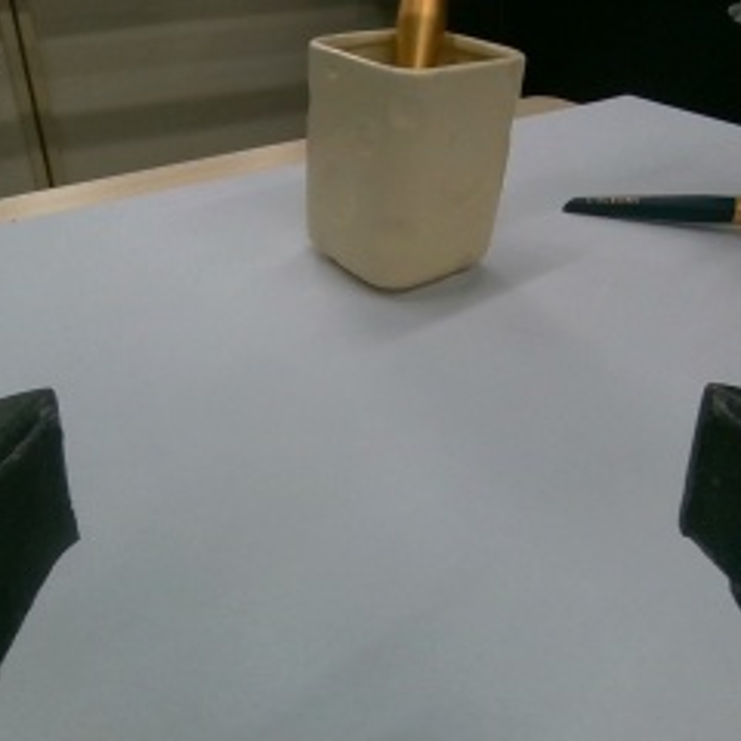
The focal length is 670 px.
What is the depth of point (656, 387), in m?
0.284
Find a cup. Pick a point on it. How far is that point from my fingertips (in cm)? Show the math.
Where the fingertips would meet: at (366, 415), depth ≈ 11.4 cm
Cup: at (412, 128), depth ≈ 28.5 cm
Ahead = object depth − fingertip depth = 28.5 − 11.4 = 17.1 cm
Right of the fingertips ≈ 3.4 cm
Down from the fingertips ≈ -11.1 cm
Total distance = √(ahead² + right² + down²) = √(17.1² + 3.4² + (-11.1)²) = 20.7 cm
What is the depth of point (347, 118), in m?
0.305
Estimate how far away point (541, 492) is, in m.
0.234
